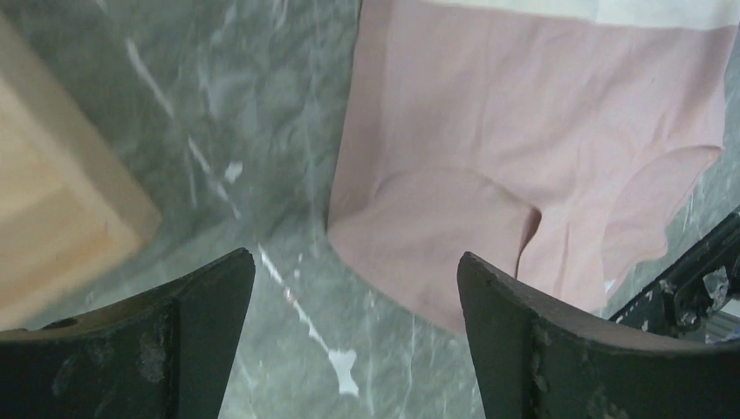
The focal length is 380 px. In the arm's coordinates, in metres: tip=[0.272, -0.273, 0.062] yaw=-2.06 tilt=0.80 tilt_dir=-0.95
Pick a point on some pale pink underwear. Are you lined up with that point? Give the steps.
Pale pink underwear: at (531, 148)
Where the gripper would land if lowered straight down: (316, 229)
Gap right in the picture ~ 0.139 m
Gap up in the picture ~ 0.041 m
Picture right, in the arm's axes = (cos(yaw), sin(yaw)) = (cos(-2.06), sin(-2.06)) = (-0.470, -0.883)
Picture up, in the arm's axes = (-sin(yaw), cos(yaw)) = (0.883, -0.470)
Move = gap right * picture right + gap up * picture up = 0.139 * (-0.470, -0.883) + 0.041 * (0.883, -0.470) = (-0.029, -0.142) m
Goal = tip + move = (0.272, -0.273) + (-0.029, -0.142) = (0.243, -0.415) m
Length of the move = sqrt((-0.029)**2 + (-0.142)**2) = 0.145 m
Lined up (within 0.02 m)? 0.145 >= 0.02, so no
